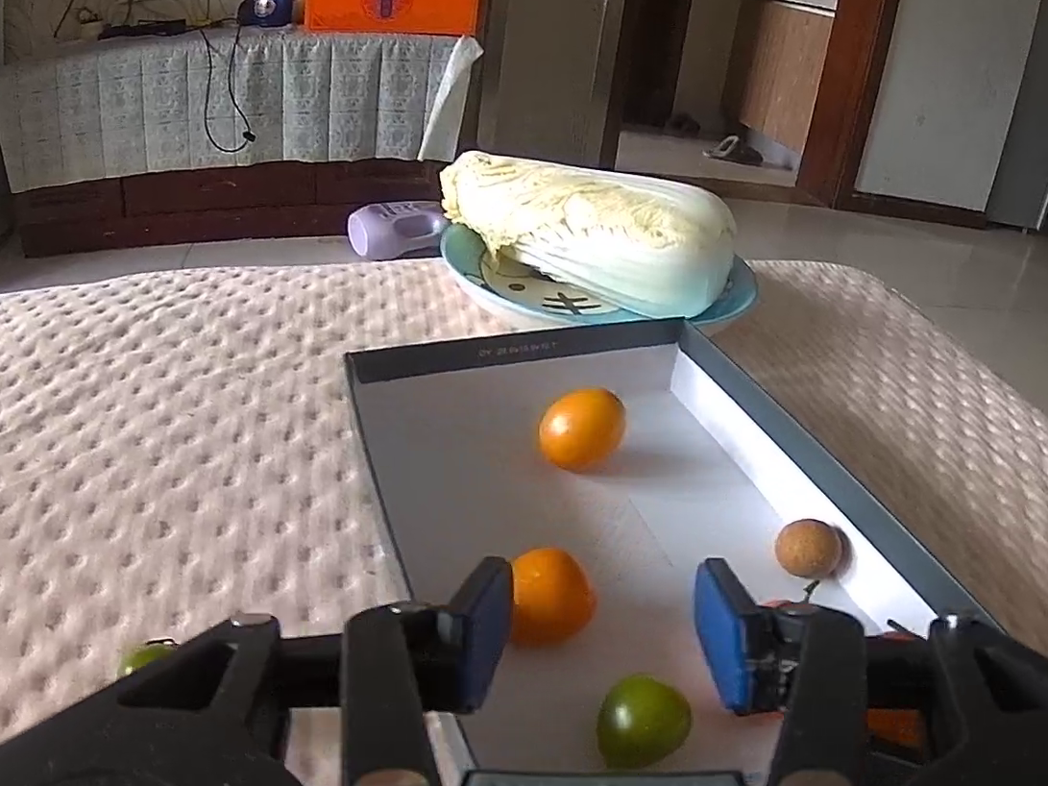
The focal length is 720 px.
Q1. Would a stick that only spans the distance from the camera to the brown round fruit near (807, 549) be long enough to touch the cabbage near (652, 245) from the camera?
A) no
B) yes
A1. A)

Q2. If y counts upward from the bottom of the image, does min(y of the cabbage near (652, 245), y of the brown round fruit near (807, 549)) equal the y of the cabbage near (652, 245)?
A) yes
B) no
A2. B)

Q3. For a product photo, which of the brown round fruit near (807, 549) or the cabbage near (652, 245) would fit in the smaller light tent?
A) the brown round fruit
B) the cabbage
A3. A)

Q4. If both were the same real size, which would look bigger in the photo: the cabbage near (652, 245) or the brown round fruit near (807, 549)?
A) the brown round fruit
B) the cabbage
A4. A)

